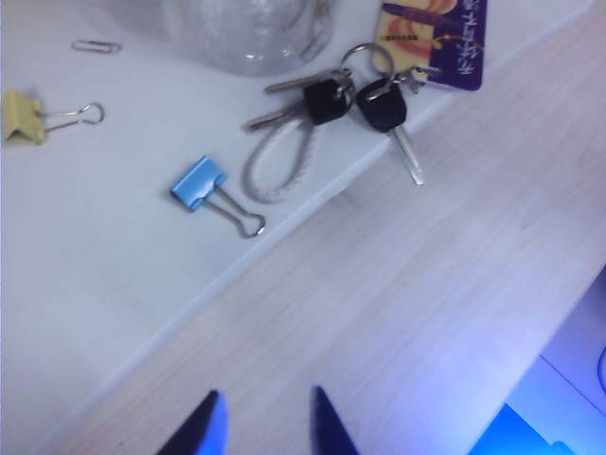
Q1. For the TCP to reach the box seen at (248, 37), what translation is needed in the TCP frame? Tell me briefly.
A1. Estimate: 30 millimetres left, 54 millimetres up and 216 millimetres forward.

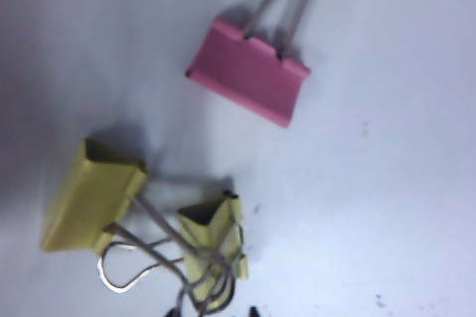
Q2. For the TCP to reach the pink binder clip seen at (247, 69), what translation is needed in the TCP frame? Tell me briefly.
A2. Estimate: 5 millimetres right, 42 millimetres up and 33 millimetres forward.

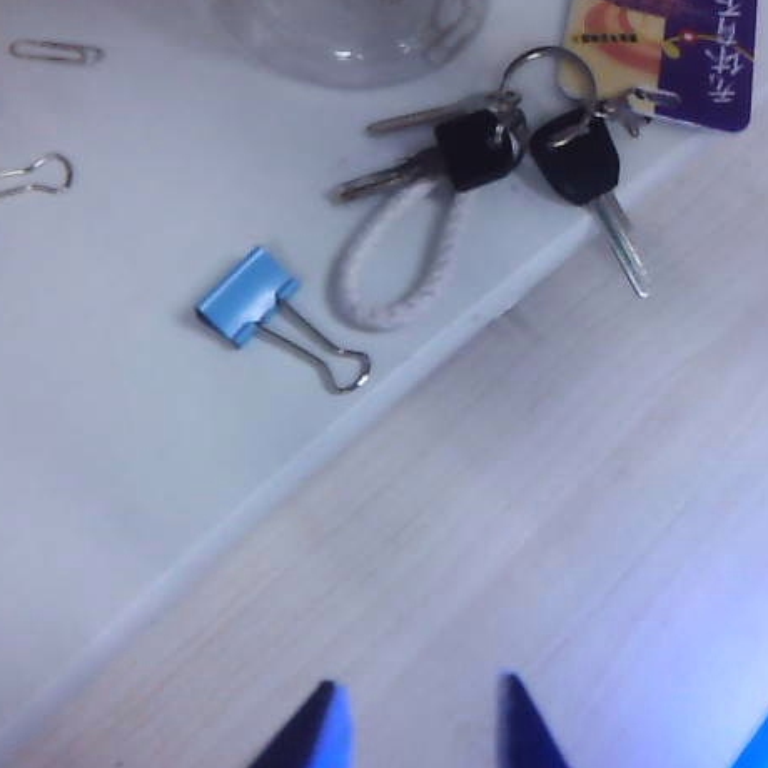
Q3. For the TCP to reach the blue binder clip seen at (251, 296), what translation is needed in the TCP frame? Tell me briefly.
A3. Estimate: 61 millimetres left, 1 millimetre up and 132 millimetres forward.

